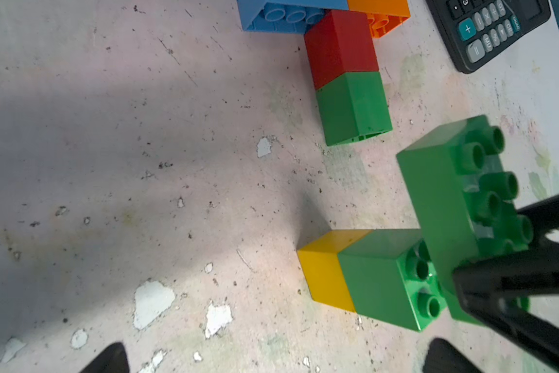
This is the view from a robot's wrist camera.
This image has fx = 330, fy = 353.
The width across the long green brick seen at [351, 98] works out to 4.3 cm.
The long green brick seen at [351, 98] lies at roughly 20.2 cm from the camera.
